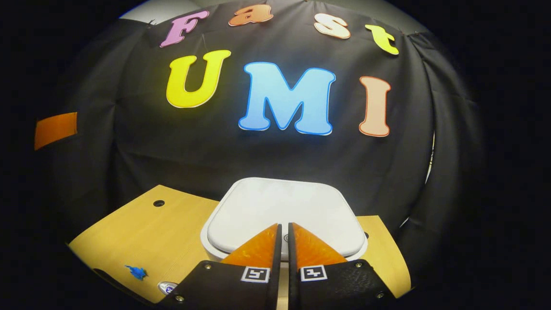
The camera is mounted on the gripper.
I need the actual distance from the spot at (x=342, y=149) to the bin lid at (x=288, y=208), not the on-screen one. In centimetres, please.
43.1
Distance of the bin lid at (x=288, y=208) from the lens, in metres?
0.217
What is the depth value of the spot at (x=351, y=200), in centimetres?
60.8
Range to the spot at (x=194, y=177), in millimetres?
612
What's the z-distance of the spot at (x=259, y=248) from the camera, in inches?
4.0
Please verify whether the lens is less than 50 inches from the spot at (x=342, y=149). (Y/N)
Y.
